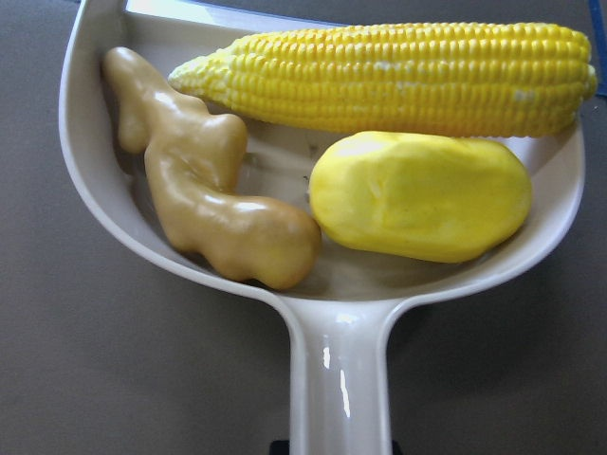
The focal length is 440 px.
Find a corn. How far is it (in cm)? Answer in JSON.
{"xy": [450, 80], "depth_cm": 17.7}
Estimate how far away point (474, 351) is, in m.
0.22
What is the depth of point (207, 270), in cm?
18.1
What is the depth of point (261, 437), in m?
0.19
